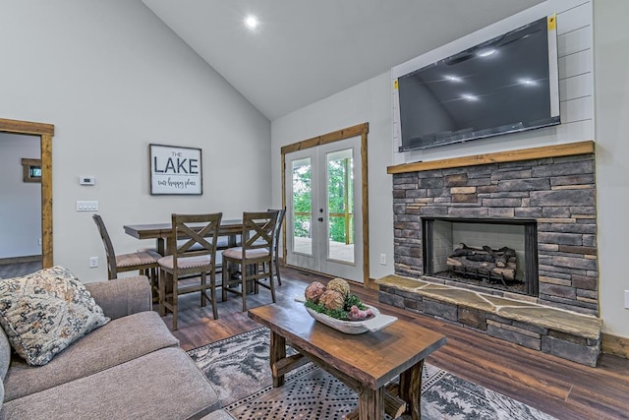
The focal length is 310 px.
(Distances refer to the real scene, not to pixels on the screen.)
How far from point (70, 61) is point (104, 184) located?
154 centimetres

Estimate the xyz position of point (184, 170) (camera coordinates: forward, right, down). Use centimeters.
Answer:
(475, -198, -60)

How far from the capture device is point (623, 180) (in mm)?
2188

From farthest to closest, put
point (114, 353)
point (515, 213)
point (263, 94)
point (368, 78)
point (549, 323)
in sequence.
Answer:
point (263, 94)
point (368, 78)
point (515, 213)
point (549, 323)
point (114, 353)

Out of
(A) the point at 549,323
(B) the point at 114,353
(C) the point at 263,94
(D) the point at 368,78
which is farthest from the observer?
(C) the point at 263,94

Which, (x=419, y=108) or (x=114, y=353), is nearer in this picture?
(x=114, y=353)

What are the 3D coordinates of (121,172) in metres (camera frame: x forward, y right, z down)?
(4.24, -2.62, -0.51)

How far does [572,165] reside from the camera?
2.36 metres

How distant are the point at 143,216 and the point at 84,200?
0.72 metres

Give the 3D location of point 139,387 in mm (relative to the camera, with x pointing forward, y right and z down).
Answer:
(1156, -649, 654)

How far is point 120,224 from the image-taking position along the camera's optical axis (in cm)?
422

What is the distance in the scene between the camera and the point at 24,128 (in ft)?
11.8

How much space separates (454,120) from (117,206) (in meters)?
4.24

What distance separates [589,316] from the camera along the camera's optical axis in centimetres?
227

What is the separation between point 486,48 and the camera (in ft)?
8.89

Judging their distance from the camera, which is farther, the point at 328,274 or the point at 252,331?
the point at 328,274

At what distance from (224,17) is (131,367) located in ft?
13.5

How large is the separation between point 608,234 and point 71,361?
3330 millimetres

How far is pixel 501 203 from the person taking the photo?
273 centimetres

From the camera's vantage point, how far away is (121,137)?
4.23 meters

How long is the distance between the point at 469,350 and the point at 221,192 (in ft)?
13.6

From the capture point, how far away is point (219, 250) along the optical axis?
14.8ft

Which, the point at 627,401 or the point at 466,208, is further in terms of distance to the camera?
the point at 466,208
